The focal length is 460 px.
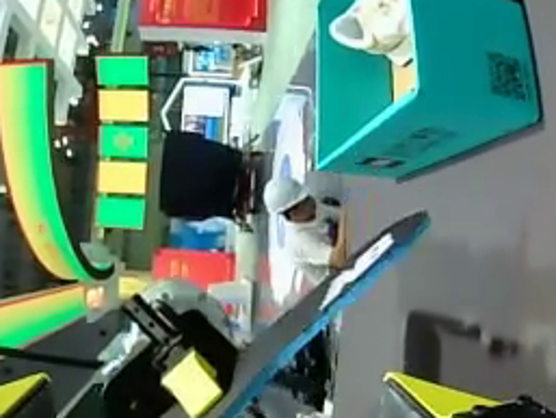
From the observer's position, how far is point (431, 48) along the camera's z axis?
36.4 cm

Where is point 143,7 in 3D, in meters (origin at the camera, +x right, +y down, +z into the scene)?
(-2.232, -3.514, 7.153)

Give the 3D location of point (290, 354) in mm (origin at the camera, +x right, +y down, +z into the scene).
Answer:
(7, 67, 204)

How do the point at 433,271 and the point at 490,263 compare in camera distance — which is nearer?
the point at 490,263

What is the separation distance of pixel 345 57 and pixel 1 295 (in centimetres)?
843.4

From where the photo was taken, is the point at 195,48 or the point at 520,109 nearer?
the point at 520,109

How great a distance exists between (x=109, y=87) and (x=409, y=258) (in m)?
7.943

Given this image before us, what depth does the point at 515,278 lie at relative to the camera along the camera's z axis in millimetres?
414

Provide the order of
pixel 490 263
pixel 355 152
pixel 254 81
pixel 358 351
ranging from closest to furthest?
pixel 490 263 → pixel 355 152 → pixel 358 351 → pixel 254 81

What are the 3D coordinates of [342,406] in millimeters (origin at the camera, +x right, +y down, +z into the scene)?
(147, 414, 903)

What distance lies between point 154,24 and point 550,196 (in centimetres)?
790.2

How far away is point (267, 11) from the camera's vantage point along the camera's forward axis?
7.433m

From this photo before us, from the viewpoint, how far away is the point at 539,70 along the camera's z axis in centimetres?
38.0

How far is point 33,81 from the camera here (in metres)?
6.345

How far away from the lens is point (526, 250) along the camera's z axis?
39.9cm

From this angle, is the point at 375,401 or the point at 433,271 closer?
the point at 433,271

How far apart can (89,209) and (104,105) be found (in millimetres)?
1935

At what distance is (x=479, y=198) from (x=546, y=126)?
0.138 m

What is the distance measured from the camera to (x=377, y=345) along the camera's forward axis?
76.3cm

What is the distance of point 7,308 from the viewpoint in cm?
669.2

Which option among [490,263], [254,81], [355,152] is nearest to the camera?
[490,263]

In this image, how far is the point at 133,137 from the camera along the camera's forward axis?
7711mm

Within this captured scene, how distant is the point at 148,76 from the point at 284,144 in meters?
3.286
